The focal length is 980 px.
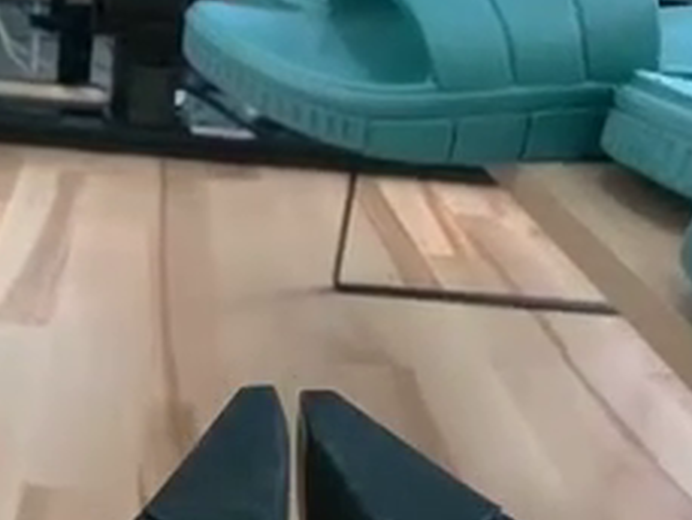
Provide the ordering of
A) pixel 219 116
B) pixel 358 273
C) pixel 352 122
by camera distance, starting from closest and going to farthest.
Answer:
1. pixel 352 122
2. pixel 358 273
3. pixel 219 116

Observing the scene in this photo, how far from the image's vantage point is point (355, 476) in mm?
84

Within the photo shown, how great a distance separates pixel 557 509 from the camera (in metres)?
0.416

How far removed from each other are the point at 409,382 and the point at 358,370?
1.01 inches

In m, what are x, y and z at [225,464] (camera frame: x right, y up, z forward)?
(-0.011, -0.018, 0.085)

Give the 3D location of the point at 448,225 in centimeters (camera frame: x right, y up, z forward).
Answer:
(6.9, 2.4, 70.2)

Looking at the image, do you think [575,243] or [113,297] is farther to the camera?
[113,297]

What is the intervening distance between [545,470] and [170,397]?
0.549 feet

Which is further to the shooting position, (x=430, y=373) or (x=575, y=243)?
(x=430, y=373)

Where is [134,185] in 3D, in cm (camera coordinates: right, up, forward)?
(-15.0, 5.2, 68.2)

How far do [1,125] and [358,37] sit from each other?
18.24 inches

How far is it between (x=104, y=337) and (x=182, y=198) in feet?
0.680

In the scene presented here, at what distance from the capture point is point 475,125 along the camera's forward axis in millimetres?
306

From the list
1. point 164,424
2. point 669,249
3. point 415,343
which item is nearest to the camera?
point 669,249

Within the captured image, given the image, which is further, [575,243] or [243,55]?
[243,55]

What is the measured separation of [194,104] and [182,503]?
27.49 inches

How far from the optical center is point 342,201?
0.716 metres

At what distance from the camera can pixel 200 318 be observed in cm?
51.6

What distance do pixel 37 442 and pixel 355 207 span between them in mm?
364

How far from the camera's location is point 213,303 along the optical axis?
1.748ft

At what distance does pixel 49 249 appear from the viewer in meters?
0.559

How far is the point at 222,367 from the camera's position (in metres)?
0.473

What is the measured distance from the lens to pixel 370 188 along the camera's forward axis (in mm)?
753
